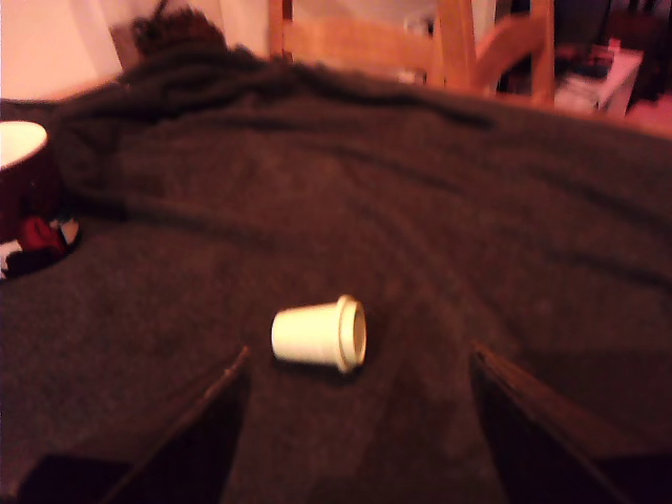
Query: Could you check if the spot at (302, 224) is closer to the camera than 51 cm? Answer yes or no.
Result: yes
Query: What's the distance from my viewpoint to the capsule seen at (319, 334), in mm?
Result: roughly 231 mm
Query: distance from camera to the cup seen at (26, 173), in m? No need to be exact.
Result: roughly 0.29 m
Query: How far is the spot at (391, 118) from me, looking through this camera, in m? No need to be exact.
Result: roughly 0.48 m
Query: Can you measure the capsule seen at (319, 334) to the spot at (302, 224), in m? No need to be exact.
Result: roughly 0.13 m
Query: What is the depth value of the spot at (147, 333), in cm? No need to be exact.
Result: roughly 27 cm
